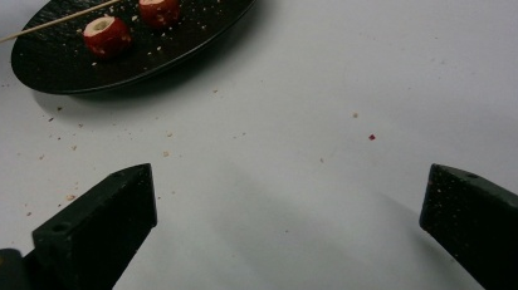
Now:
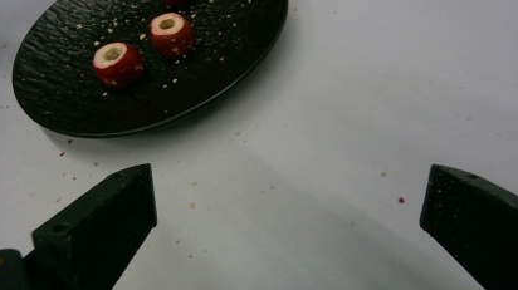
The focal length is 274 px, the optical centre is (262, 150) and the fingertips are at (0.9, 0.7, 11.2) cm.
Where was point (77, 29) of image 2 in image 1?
[76, 16]
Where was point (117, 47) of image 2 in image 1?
[107, 20]
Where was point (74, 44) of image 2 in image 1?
[72, 28]
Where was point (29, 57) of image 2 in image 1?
[30, 37]
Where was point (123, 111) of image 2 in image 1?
[108, 73]
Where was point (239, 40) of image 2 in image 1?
[221, 11]
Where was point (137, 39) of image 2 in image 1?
[130, 20]
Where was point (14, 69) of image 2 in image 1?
[14, 48]
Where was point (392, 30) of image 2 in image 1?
out of view
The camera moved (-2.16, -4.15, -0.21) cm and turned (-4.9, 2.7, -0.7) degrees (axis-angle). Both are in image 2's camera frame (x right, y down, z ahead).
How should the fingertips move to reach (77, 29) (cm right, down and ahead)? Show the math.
Match in image 1: (76, 16)
Lens distortion: small
With the camera's turn undone = (76, 16) rotated by (4.9, -2.7, 0.7) degrees = (49, -22)
Parallax in y = -22 - 29 = -51 px
Pixels from centre = -22 - 150 = -172 px
Depth = (focal length * move down - pixels from centre * move ahead) / parallax = (274 * (-4.15) - (-172) * (-0.21)) / (-51) = (-1137.1 - 36.12) / (-51) = -1173.22 / (-51) = 23.0 cm
Right of the camera: about -15.7 cm
Down from the camera: about -10.3 cm
From the fingertips = (right, down, depth) - fingertips = (-15.7, -10.3, 23.0) - (0.9, 0.7, 11.2) = (-16.6, -11.0, 11.8) cm
Is that point where the fingertips would close? no
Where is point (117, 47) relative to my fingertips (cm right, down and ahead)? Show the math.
Match in image 1: (107, 20)
Lens distortion: small
With the camera's turn undone = (107, 20) rotated by (4.9, -2.7, 0.7) degrees = (83, -17)
Parallax in y = -17 - 47 = -64 px
Pixels from centre = -17 - 150 = -167 px
Depth = (focal length * move down - pixels from centre * move ahead) / parallax = (274 * (-4.15) - (-167) * (-0.21)) / (-64) = (-1137.1 - 35.07) / (-64) = -1172.17 / (-64) = 18.3 cm
Right of the camera = (x - centre x) * depth / focal length = (117 - 262) * 18.3 / 274 = -9.7 cm
Down from the camera = (y - centre y) * depth / focal length = (47 - 150) * 18.3 / 274 = -6.9 cm
From the fingertips = (right, down, depth) - fingertips = (-9.7, -6.9, 18.3) - (0.9, 0.7, 11.2) = (-10.6, -7.6, 7.1) cm
Is that point where the fingertips would close? no
